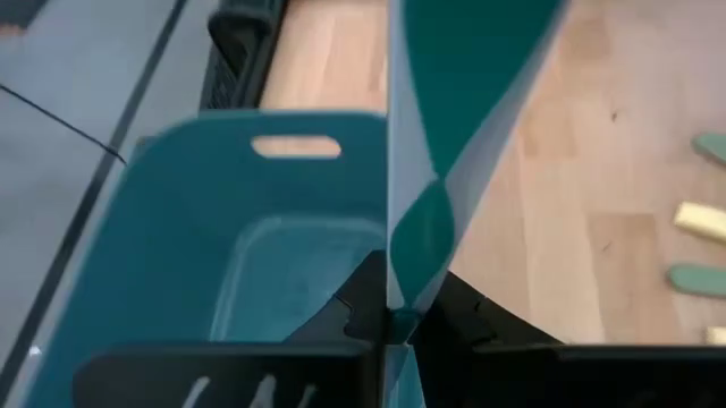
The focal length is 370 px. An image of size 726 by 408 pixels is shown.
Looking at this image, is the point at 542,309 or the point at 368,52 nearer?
the point at 542,309

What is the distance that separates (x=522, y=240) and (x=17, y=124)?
223.6cm

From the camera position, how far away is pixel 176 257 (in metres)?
0.245

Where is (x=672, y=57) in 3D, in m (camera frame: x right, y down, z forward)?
(0.269, -0.133, 0.320)

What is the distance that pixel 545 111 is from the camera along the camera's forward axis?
31.8cm

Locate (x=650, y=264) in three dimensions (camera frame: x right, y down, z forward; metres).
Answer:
(0.197, 0.039, 0.252)

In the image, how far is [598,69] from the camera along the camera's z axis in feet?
1.073

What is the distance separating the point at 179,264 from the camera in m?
0.247

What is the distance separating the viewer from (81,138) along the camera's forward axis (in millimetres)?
1557

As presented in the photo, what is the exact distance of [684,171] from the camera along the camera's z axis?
275 millimetres

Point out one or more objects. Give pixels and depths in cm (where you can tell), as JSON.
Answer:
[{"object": "blade", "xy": [393, 297], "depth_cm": 7.5}, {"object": "shiny knife", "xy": [455, 135]}]

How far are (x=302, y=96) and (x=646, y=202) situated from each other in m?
0.311

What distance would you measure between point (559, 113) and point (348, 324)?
0.320m

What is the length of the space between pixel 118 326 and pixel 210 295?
7.7 cm

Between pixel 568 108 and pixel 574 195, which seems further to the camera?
pixel 568 108

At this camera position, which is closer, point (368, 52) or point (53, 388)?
point (53, 388)

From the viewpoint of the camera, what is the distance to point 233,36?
0.408 meters

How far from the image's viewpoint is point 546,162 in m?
0.298
